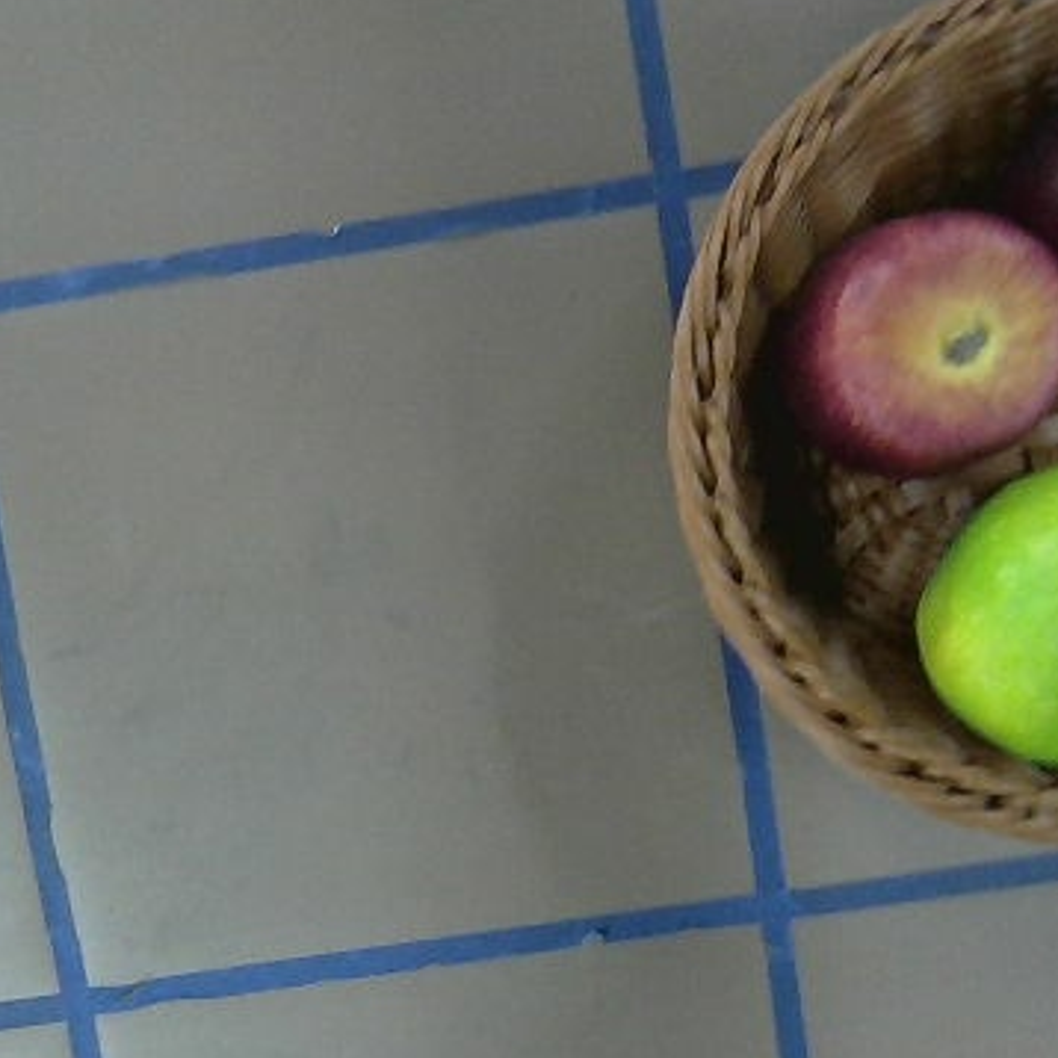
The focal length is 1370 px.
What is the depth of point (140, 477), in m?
0.445
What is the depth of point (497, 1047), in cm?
46.3
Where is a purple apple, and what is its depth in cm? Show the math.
Location: (932, 344)
Opposite edges: (900, 220), (960, 461)
Span in pixels = sqrt((960 - 900)^2 + (461 - 220)^2) = 248 px
Actual span ≈ 6.6 cm
Depth = focal length * actual span / span in pixels = 1370 * 6.6 / 248 = 36.5 cm
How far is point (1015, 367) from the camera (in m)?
0.359
